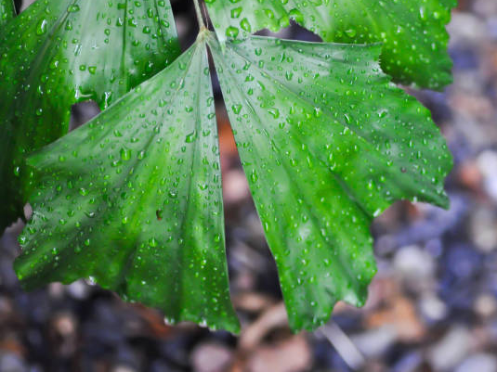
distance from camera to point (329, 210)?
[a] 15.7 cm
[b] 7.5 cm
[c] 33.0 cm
c
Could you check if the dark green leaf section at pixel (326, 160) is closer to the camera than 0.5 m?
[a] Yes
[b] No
a
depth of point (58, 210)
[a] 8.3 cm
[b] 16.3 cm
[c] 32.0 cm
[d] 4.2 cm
c
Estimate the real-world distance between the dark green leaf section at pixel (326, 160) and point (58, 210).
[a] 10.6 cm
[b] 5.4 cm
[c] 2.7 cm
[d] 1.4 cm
a
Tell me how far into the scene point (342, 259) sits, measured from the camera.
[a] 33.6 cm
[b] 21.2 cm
a
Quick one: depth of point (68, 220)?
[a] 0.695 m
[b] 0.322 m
b
